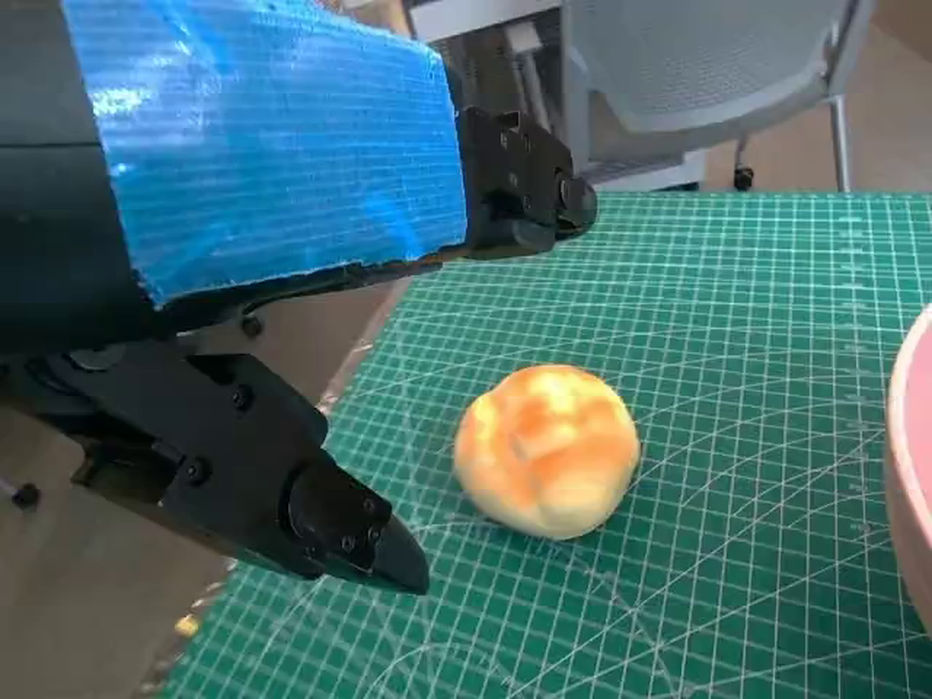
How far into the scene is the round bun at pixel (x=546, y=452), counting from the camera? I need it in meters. About 0.223m from the camera.
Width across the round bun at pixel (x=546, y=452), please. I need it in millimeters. 74mm wide.
